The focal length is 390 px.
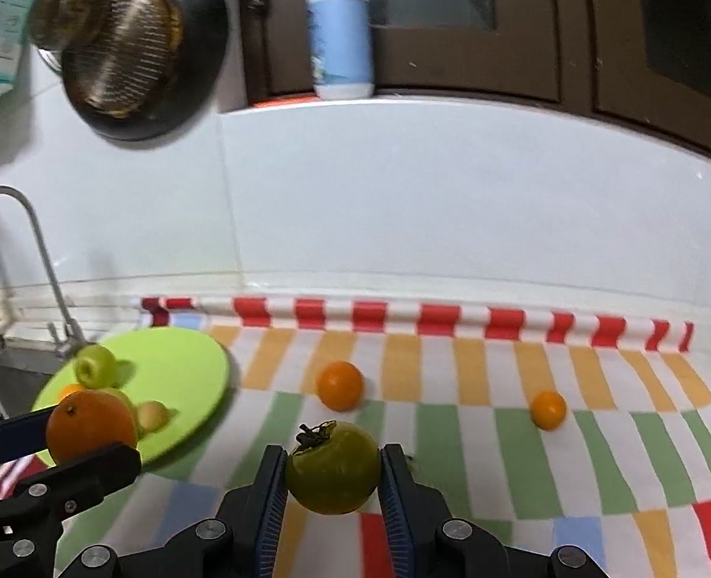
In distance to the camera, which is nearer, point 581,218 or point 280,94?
point 581,218

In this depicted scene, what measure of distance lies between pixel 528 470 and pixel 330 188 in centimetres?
31.9

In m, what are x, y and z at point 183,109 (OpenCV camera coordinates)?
(-0.175, -0.196, 0.353)

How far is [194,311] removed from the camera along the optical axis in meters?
0.455

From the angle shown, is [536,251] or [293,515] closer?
[293,515]

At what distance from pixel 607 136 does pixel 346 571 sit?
44.8cm

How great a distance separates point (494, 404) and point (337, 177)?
0.870 ft

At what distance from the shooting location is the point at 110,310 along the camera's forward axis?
0.484 metres

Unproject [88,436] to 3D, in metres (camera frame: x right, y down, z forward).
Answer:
(-0.105, 0.054, 0.119)

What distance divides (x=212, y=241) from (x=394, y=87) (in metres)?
0.275

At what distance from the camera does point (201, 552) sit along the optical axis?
61 mm

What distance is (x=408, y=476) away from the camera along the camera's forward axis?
0.095 m

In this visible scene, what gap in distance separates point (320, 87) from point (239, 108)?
0.340ft

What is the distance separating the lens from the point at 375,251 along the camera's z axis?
0.419m

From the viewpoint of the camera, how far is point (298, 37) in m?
0.384

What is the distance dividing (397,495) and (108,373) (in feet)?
1.160

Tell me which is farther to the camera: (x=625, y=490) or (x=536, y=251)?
(x=536, y=251)

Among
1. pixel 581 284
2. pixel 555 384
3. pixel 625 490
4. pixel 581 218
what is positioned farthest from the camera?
pixel 581 284

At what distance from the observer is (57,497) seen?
8.7 cm

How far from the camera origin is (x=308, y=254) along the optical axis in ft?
1.414

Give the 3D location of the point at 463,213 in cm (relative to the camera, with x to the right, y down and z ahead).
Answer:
(11.1, -8.0, 38.7)

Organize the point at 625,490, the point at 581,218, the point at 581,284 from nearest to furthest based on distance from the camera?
the point at 625,490
the point at 581,218
the point at 581,284

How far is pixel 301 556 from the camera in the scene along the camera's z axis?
19.8 cm
